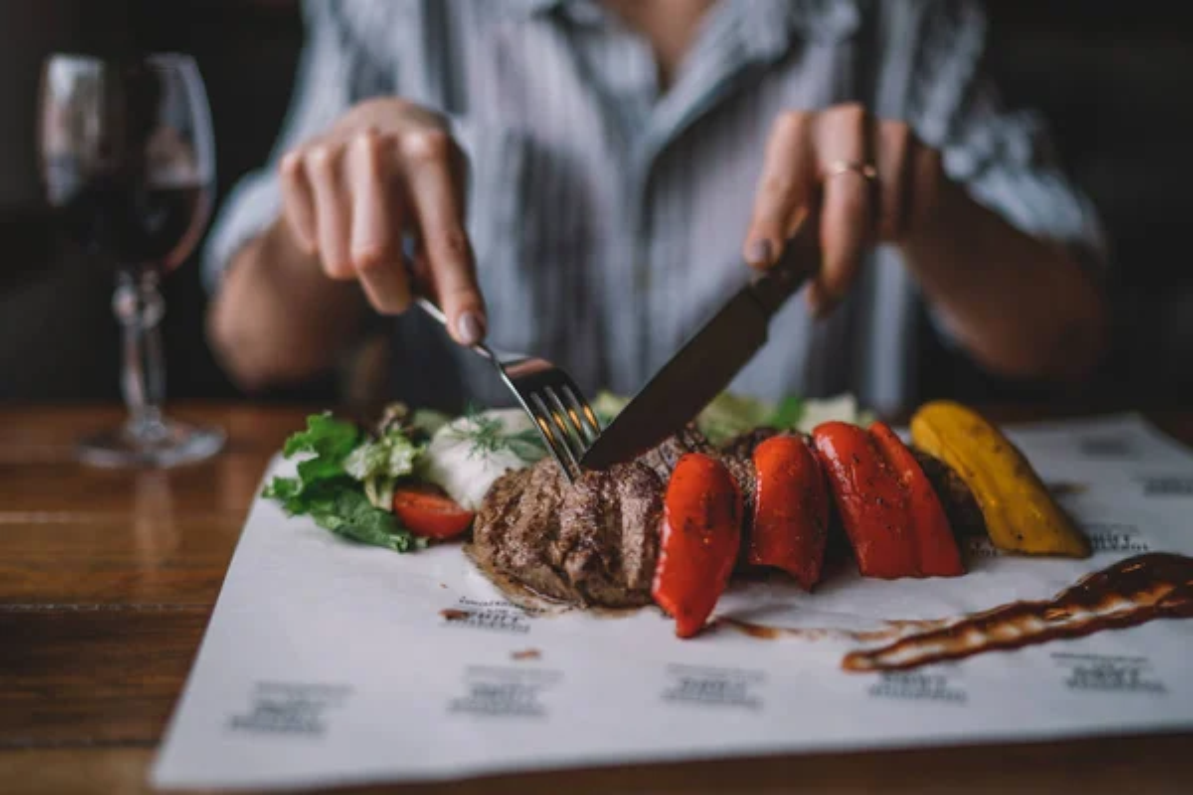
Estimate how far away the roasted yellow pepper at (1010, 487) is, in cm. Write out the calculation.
Edges: (932, 401), (1056, 556)
True span ≈ 8.4 cm
Apparent span = √((1056 − 932)² + (556 − 401)²) = 198 px
Focal length ≈ 1230 px
Distance from the camera = focal length × true span / apparent span = 1230 × 8.4 / 198 = 52.2 cm
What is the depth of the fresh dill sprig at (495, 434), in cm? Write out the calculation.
Edges: (454, 429), (547, 450)
True span ≈ 4.3 cm
Apparent span = √((547 − 454)² + (450 − 429)²) = 95 px
Distance from the camera = focal length × true span / apparent span = 1230 × 4.3 / 95 = 55.7 cm
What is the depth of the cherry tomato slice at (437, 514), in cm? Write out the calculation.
Edges: (393, 495), (467, 532)
True span ≈ 3.5 cm
Apparent span = √((467 − 393)² + (532 − 495)²) = 83 px
Distance from the camera = focal length × true span / apparent span = 1230 × 3.5 / 83 = 51.9 cm
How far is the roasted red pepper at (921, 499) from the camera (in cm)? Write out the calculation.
Edges: (886, 426), (941, 577)
True span ≈ 6.4 cm
Apparent span = √((941 − 886)² + (577 − 426)²) = 161 px
Distance from the camera = focal length × true span / apparent span = 1230 × 6.4 / 161 = 48.9 cm
